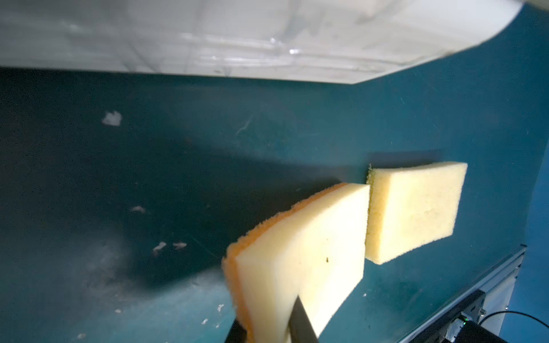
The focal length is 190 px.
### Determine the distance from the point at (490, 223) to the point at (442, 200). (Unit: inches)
8.9 in

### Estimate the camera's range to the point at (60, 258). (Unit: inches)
3.3 in

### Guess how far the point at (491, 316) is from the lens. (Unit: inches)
15.7 in

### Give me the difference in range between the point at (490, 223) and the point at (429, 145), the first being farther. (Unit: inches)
4.5 in

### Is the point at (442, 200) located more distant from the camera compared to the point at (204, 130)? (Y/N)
Y

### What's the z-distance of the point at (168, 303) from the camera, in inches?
4.2 in

